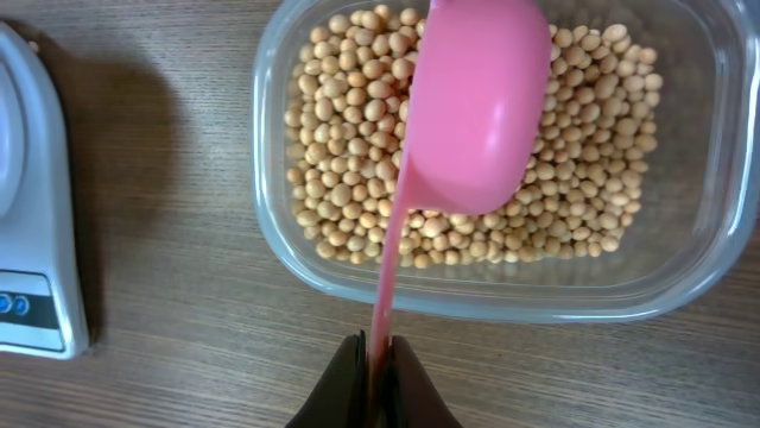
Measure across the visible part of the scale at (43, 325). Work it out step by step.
Actual size ≈ 18.3 cm
Edges: (44, 68), (44, 356)
Apparent size = 356 − 68 = 288 px
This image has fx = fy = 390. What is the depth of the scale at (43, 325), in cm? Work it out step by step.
Distance = focal length × actual size ÷ apparent size = 390 × 18.3 ÷ 288 = 24.8 cm
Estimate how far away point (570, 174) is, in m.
0.15
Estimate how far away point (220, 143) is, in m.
0.22
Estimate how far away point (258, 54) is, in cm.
13.5
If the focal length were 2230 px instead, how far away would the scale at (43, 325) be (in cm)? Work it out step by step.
Distance = focal length × actual size ÷ apparent size = 2230 × 18.3 ÷ 288 = 141.7 cm
